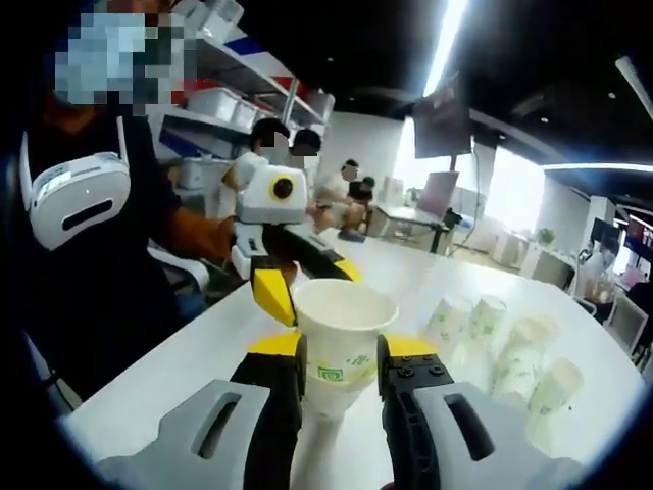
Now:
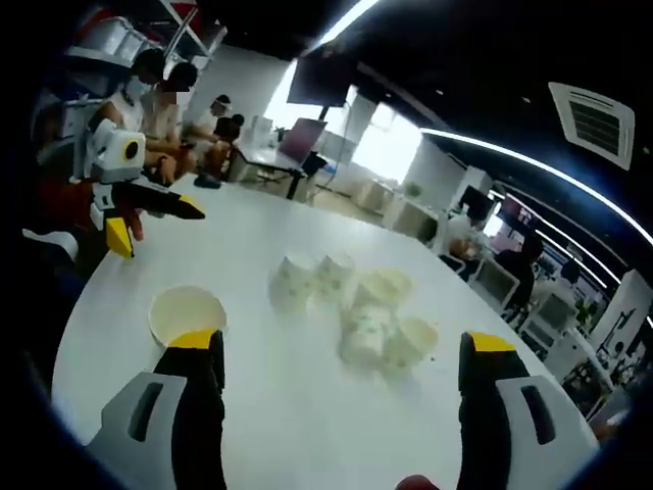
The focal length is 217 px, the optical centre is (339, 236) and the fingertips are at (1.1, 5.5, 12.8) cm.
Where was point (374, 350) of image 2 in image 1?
[522, 395]
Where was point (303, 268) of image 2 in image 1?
[459, 311]
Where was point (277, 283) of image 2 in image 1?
[428, 327]
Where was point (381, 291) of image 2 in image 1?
[532, 333]
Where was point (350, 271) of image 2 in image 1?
[503, 313]
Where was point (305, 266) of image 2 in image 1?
[461, 309]
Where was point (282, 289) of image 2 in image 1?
[434, 333]
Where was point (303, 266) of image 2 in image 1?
[459, 309]
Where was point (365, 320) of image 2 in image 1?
[517, 363]
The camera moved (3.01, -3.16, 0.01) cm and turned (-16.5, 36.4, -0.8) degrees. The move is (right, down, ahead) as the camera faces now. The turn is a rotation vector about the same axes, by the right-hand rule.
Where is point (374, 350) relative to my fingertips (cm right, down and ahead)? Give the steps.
Match in image 1: (522, 395)
Lens distortion: too large to triangulate
Depth ~ 27.1 cm
Right of the camera ~ 4.9 cm
Down from the camera ~ 15.9 cm
Offset = (right, down, depth) - fingertips = (4.9, 15.9, 27.1) - (1.1, 5.5, 12.8) = (3.8, 10.4, 14.3) cm
Between the fingers? no
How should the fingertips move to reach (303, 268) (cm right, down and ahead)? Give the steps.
Match in image 1: (459, 311)
Lens distortion: too large to triangulate
Depth ~ 31.6 cm
Right of the camera ~ -5.3 cm
Down from the camera ~ 4.8 cm
Offset = (right, down, depth) - fingertips = (-5.3, 4.8, 31.6) - (1.1, 5.5, 12.8) = (-6.4, -0.7, 18.8) cm
Between the fingers? no
